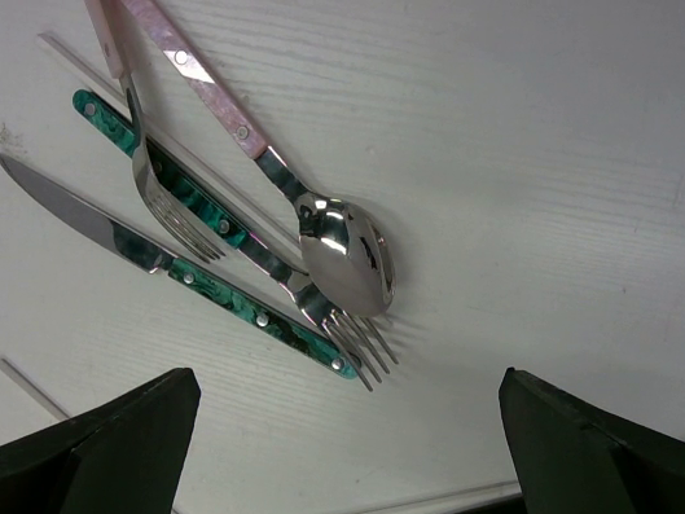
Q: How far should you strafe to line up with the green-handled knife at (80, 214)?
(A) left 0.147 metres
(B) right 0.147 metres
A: (A) left 0.147 metres
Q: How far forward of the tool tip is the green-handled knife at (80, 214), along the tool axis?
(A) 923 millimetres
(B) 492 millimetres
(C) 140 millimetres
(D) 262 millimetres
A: (C) 140 millimetres
